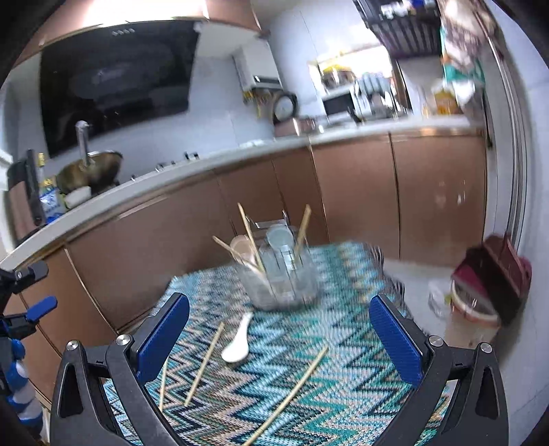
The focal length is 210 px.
Query: Between the surface at <199, 122> and the surface at <302, 359>, which is at greater depth?
Result: the surface at <199, 122>
Query: Tell me the distance between the camera and the surface at <287, 321>.
Result: 360 mm
Query: I'm wondering how far the surface at <193, 89> is from the surface at <199, 122>.
Result: 266 mm
Query: Estimate the distance from the camera to the surface at <193, 89>.
Result: 1081 mm
Query: In three-dimensional space, how far apart are the surface at <302, 359> and the surface at <249, 160>?
Result: 735 mm
